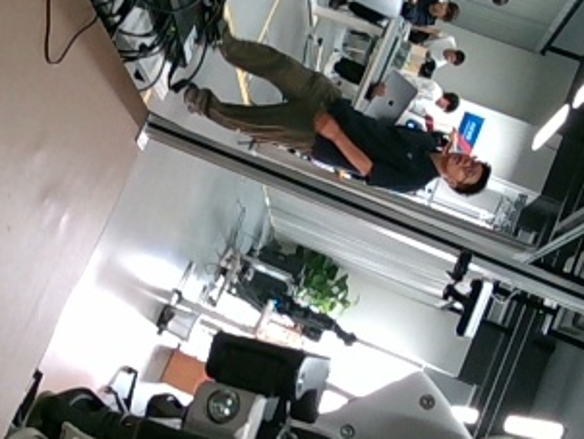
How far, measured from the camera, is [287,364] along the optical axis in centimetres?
22.0

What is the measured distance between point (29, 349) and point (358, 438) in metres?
1.21

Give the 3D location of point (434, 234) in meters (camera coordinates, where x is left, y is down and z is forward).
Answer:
(-0.251, 0.030, 1.386)

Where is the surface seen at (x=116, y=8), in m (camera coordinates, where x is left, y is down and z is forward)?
(0.275, -0.329, 1.165)

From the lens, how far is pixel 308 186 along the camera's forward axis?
4.659ft

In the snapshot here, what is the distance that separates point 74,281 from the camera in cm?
144.3

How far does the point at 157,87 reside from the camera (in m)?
1.42

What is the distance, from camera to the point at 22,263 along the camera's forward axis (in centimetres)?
119.3

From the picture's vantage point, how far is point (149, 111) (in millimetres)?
1465

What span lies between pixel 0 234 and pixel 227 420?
97.2 cm

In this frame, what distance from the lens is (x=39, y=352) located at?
139.8 cm

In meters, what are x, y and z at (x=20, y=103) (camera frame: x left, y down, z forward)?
(0.372, -0.159, 1.000)

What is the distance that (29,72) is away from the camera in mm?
992

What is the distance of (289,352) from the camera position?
224 mm
